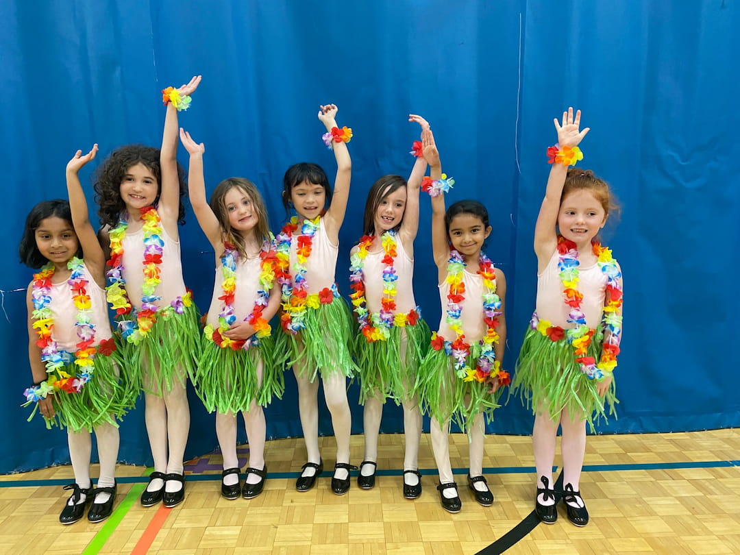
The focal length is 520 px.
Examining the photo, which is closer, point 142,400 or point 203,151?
point 203,151

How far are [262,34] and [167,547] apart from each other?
6.97 feet

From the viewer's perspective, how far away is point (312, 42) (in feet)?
7.70

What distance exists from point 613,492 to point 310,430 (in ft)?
4.23

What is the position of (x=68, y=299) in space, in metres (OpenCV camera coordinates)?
(-1.15, 0.08, 1.97)

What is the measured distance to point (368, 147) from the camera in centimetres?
243

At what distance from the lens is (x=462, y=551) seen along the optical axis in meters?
1.78

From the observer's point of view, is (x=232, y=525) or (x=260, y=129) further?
(x=260, y=129)

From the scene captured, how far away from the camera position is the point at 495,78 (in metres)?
2.37

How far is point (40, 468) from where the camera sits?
2.41 metres

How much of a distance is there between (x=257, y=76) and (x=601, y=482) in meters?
2.34

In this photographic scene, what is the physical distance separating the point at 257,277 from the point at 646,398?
6.63ft

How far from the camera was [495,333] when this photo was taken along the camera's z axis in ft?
6.58

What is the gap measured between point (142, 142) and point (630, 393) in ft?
8.60

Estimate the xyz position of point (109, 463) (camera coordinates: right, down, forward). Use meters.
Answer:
(-1.06, 0.75, 2.09)

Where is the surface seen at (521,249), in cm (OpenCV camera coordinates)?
(72, -14, 246)

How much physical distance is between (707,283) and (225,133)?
2.42m

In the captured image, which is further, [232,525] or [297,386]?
[297,386]

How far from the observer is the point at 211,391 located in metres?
2.08

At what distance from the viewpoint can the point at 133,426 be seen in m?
2.41

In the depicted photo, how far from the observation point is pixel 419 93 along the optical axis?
238 cm
